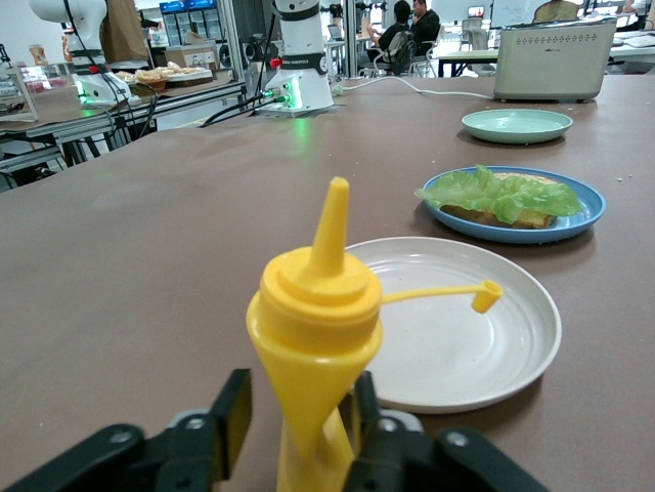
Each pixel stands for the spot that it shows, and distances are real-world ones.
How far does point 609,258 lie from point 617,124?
0.59 metres

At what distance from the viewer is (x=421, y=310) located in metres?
0.33

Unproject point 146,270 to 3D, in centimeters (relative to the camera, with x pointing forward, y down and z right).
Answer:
(42.2, 2.4, -19.6)

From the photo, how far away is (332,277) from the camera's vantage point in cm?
11.8

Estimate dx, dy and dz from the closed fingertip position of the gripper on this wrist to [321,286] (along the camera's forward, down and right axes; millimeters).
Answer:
(-49, -48, 8)

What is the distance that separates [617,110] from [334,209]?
1082 mm

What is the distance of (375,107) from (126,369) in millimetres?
996

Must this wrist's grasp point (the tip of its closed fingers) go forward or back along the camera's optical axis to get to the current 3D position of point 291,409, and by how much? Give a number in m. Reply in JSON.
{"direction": "back", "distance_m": 0.031}

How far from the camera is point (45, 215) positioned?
0.57 metres

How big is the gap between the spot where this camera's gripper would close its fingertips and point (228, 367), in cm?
14.6

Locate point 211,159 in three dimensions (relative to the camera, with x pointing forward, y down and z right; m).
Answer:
(0.767, -0.171, -0.230)

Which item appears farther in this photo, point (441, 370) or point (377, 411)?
point (441, 370)

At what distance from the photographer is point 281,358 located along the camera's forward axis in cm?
11.8

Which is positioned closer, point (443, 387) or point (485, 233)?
point (443, 387)

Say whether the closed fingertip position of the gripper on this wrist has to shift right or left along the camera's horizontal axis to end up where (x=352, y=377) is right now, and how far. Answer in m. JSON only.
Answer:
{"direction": "right", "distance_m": 0.018}

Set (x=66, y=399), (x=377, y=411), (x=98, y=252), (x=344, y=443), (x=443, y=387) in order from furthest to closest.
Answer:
(x=98, y=252) → (x=66, y=399) → (x=443, y=387) → (x=344, y=443) → (x=377, y=411)

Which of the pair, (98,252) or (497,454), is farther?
(98,252)

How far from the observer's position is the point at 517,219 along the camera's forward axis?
416 mm

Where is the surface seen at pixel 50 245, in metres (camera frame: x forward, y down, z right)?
(0.486, -0.003, -0.346)

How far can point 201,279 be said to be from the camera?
398 millimetres

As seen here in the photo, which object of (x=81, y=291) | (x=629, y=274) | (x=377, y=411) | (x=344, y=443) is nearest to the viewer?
(x=377, y=411)

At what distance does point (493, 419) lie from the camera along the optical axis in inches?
9.42

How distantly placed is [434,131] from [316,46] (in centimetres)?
45.7

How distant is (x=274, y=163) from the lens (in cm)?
71.6

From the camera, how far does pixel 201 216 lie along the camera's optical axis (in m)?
0.53

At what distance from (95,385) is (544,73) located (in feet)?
3.82

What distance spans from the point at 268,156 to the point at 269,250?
1.203ft
